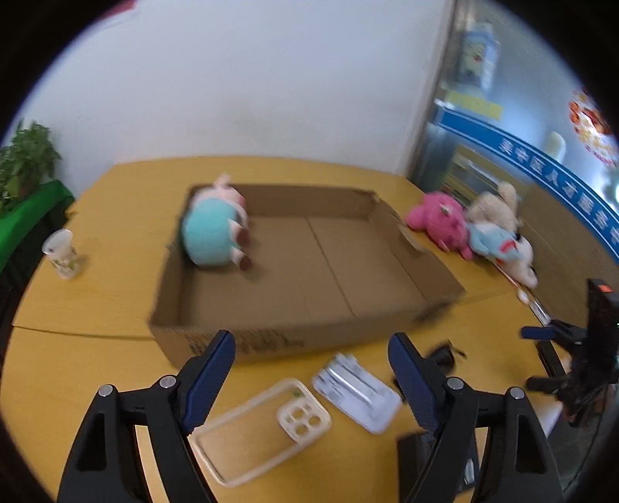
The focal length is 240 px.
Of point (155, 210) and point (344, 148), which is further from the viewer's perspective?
point (344, 148)

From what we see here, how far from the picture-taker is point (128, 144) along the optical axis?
0.63m

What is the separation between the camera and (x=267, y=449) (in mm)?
193

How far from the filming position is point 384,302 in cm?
38.6

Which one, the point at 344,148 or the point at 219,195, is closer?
the point at 219,195

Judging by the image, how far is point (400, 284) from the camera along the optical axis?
43.0 cm

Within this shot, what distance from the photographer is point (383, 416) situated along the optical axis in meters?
0.23

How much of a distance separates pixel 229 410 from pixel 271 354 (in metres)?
0.08

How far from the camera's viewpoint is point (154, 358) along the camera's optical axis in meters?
0.23

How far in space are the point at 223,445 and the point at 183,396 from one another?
0.631 ft

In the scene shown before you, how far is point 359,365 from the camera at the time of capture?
296 millimetres

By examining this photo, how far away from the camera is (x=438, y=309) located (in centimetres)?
33.0

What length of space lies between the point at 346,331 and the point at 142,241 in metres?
0.41

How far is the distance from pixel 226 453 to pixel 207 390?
18.4 cm

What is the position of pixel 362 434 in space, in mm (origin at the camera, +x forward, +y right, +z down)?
(223, 60, 193)

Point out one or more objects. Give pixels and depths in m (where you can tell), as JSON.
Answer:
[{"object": "clear phone case", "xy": [261, 425]}, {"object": "cardboard box", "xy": [409, 279], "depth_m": 0.448}, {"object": "white packet", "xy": [357, 391], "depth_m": 0.245}]

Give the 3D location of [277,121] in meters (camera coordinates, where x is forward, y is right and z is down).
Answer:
(0.784, -0.130, -0.561)

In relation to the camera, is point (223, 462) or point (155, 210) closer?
point (223, 462)
